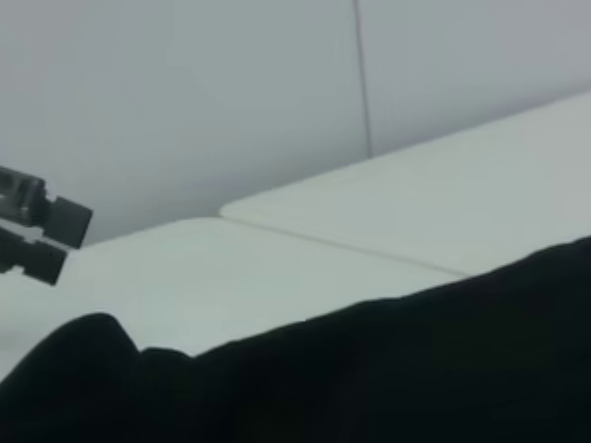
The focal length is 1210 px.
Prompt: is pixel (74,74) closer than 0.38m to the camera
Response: No.

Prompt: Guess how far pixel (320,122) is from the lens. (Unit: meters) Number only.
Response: 1.011

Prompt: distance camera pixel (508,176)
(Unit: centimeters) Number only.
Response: 89.7

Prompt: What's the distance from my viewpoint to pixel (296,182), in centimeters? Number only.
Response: 96.9

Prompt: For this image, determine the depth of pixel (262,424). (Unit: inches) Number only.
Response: 20.0

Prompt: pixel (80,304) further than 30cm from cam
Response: Yes.

